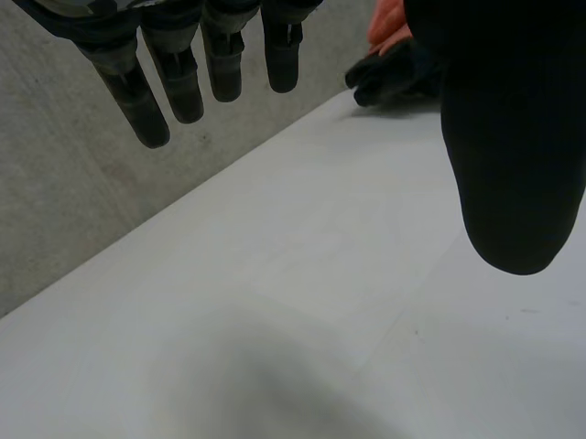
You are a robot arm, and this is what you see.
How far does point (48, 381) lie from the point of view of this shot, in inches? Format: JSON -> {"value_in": 14.5}
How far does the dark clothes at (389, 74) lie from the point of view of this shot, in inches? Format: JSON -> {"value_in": 24.3}
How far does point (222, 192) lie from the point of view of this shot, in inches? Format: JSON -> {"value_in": 25.6}
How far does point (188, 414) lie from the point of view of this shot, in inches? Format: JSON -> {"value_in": 10.6}
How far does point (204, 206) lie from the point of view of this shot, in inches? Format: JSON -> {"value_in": 24.6}
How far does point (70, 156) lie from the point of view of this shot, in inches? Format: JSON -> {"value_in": 22.9}
